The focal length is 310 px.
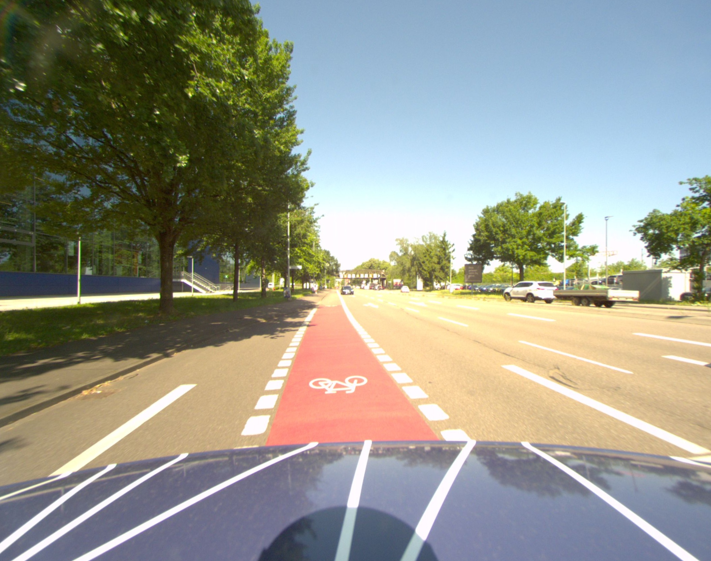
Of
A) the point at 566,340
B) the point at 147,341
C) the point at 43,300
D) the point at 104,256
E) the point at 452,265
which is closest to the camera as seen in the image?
the point at 566,340

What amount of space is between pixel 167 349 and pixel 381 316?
9761 millimetres

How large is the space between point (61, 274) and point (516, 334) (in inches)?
1289

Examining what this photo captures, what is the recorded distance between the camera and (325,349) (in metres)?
8.01

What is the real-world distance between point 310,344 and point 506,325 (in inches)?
292

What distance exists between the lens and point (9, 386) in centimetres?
529

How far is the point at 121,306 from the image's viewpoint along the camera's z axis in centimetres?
1849

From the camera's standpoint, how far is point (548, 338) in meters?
8.47

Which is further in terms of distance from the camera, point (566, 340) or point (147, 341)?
point (147, 341)

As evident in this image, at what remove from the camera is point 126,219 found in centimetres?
1499

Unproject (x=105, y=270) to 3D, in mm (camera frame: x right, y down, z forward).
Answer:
(-35775, -1431, 45893)

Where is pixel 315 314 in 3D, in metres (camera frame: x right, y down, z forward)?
(-2.20, 1.98, 17.58)

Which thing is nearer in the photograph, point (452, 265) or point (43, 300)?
point (43, 300)

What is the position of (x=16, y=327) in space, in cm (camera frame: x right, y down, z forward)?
(-1163, 165, 1109)

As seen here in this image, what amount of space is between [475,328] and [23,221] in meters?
43.8

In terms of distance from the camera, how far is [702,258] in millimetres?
20078

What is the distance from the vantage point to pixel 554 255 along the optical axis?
124 ft

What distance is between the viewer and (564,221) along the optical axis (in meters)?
35.9

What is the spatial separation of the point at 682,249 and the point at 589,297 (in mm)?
10689

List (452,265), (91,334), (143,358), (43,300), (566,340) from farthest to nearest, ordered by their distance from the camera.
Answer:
(452,265), (43,300), (91,334), (566,340), (143,358)

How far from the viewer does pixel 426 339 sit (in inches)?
357

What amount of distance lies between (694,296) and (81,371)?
32390 mm

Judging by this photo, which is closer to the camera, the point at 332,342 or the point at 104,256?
the point at 332,342
